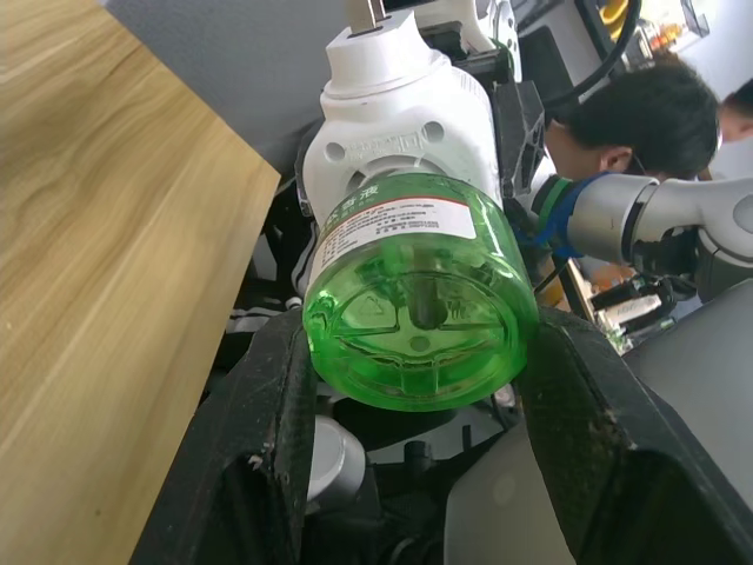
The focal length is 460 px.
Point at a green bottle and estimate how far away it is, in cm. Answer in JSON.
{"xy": [421, 314], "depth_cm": 8.4}
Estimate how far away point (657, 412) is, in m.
0.061
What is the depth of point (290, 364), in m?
0.072
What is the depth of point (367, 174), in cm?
12.5
